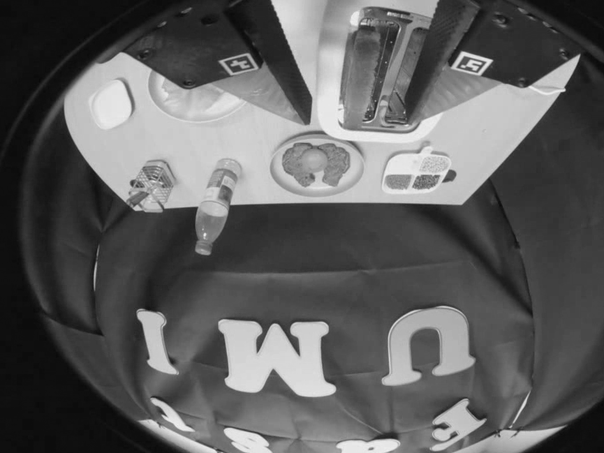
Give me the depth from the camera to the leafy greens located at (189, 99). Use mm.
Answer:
About 270mm.
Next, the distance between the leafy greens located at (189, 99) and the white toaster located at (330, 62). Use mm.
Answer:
About 274mm.
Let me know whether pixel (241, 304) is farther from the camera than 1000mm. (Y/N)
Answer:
N.
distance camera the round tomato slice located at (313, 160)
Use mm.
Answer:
About 437mm.
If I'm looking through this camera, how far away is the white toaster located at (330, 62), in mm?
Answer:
About 121mm.
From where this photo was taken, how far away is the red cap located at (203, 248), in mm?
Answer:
About 389mm.
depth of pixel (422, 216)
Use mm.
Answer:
About 700mm.
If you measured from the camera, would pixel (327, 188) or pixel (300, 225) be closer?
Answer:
Pixel (327, 188).
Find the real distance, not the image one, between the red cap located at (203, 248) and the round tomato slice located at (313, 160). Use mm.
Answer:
About 289mm.
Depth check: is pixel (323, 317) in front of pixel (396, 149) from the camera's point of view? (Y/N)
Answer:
N.
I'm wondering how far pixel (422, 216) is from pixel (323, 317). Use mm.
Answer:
About 515mm.
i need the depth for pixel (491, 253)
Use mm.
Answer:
About 585mm.
